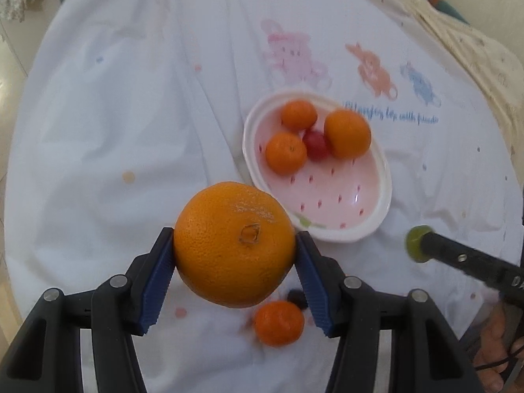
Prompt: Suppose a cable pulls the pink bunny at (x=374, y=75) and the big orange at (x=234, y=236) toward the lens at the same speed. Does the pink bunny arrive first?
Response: No

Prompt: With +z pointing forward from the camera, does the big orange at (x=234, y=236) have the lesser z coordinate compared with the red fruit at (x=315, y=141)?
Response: Yes

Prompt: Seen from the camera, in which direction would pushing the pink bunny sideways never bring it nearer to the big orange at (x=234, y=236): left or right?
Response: Right

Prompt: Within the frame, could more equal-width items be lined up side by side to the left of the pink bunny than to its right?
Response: Yes

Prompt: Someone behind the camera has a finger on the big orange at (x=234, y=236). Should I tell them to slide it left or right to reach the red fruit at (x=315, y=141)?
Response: Right

